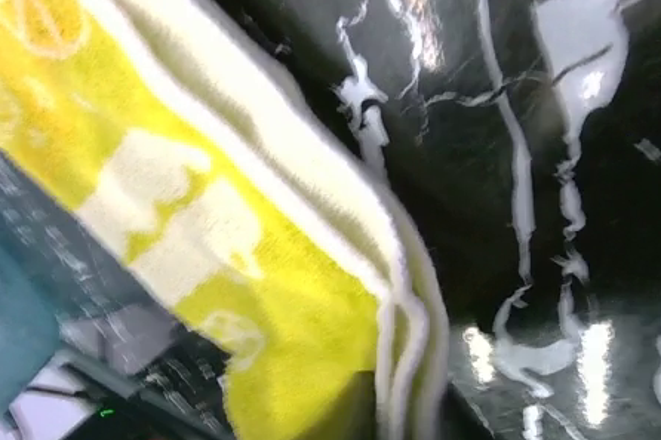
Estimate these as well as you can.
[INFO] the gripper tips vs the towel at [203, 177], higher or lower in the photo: lower
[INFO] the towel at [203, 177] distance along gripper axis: 3 cm
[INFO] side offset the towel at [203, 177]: 5 cm to the left
